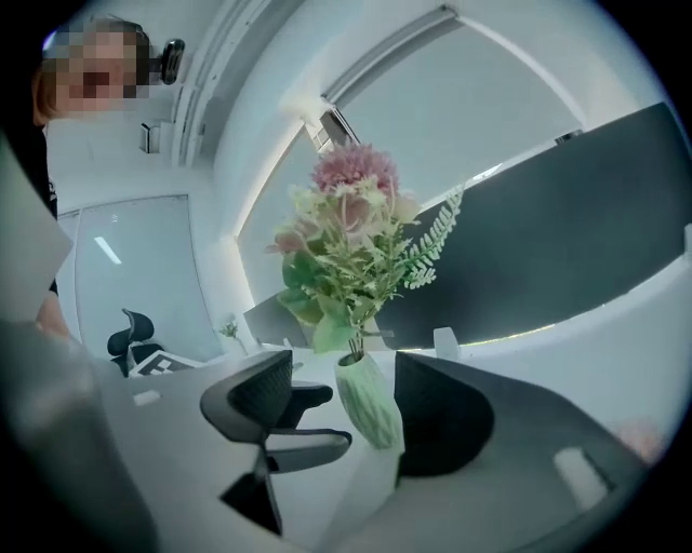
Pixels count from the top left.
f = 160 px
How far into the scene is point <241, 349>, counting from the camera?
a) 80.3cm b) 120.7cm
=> a
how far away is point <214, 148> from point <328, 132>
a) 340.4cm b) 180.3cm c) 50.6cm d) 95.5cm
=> b
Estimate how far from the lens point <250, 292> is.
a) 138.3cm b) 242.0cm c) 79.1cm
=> a
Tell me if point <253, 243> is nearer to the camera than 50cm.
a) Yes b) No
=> b
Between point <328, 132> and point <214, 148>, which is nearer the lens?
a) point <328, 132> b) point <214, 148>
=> a
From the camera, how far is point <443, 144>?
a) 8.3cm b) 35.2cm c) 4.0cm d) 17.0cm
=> b
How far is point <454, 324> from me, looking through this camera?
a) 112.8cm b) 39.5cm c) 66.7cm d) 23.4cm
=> d
